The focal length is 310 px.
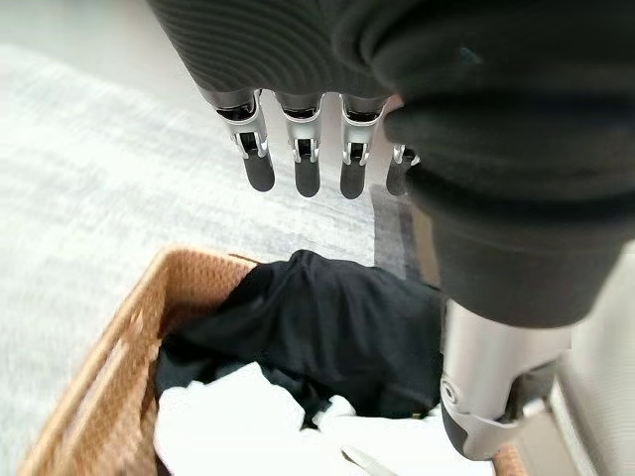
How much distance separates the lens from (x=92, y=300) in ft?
1.55

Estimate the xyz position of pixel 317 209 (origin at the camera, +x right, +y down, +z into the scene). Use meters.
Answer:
(-0.021, -0.130, 0.847)

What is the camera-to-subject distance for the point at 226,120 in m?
0.13

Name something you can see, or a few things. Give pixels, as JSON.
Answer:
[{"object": "black cloth", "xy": [317, 327]}]

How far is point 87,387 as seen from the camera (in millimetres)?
214

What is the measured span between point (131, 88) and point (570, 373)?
1.22 m

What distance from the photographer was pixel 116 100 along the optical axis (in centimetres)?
86.2

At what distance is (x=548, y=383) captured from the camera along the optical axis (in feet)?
0.23

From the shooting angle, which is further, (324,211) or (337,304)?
(324,211)

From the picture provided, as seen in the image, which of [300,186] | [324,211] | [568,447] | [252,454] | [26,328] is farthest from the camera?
[324,211]

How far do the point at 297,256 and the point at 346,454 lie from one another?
19.8 centimetres

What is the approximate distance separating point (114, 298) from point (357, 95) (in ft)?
1.77

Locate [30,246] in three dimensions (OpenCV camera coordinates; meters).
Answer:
(-0.475, -0.018, 0.499)

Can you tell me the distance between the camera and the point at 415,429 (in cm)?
29.5

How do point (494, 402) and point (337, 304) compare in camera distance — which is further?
point (337, 304)

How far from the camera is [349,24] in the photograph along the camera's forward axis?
2.12 inches

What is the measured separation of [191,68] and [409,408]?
0.33 metres

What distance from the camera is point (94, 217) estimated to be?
58.0 centimetres
